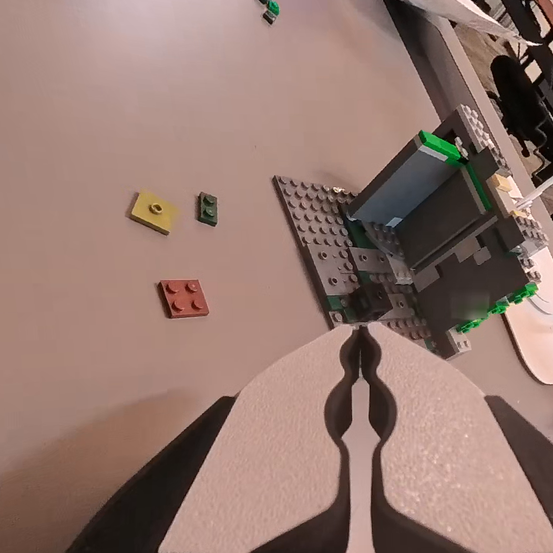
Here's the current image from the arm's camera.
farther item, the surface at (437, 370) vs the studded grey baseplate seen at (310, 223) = studded grey baseplate seen at (310, 223)
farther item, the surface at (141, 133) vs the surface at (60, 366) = surface at (141, 133)
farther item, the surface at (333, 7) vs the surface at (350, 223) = surface at (333, 7)
